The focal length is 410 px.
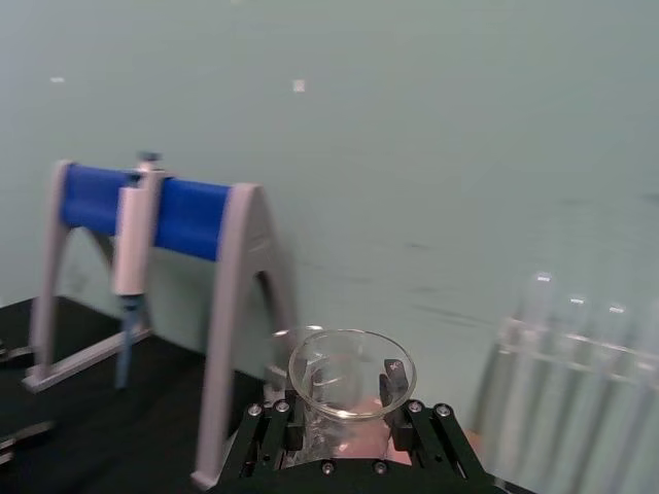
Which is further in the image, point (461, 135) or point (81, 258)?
point (81, 258)

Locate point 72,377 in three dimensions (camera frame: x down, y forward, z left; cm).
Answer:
(16.8, 51.7, 32.7)

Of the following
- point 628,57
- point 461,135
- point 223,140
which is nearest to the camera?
point 628,57

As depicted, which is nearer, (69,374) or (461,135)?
(461,135)

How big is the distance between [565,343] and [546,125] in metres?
0.17

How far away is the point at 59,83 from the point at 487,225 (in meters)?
0.63

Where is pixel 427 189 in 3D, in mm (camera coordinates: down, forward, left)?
(-51, 358, -89)

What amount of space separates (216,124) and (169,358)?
0.33 meters

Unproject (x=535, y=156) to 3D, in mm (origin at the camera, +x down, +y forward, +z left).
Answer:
(-69, 308, -160)

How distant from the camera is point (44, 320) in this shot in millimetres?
485

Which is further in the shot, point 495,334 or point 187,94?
point 187,94

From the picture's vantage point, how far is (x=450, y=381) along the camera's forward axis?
1.297ft

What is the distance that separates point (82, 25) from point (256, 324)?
460 mm

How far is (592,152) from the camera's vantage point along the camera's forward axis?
290 millimetres

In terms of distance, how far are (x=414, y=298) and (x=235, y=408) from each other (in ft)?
0.82

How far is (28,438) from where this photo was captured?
291 millimetres

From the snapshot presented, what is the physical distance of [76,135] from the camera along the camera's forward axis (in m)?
0.61

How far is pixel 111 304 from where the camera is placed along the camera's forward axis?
0.68 m

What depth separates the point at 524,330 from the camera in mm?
323

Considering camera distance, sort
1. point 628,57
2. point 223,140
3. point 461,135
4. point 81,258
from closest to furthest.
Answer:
point 628,57 → point 461,135 → point 223,140 → point 81,258

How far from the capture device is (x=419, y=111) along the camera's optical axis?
0.34 meters

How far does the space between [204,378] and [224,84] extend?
0.36 meters

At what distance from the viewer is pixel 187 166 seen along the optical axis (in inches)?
19.74
